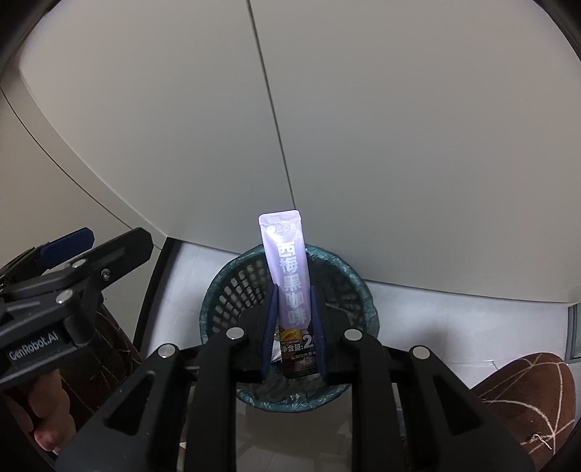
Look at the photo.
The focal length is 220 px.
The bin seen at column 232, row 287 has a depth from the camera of 0.394 metres.
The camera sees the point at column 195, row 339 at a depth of 0.568 metres.
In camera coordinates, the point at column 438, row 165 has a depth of 0.149 metres.
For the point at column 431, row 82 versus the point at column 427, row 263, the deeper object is the point at column 427, row 263.
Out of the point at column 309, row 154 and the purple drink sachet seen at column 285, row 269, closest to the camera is the purple drink sachet seen at column 285, row 269.
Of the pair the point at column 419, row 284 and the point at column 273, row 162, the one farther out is the point at column 419, row 284.
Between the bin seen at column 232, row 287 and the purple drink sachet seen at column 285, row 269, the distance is 0.296 metres.
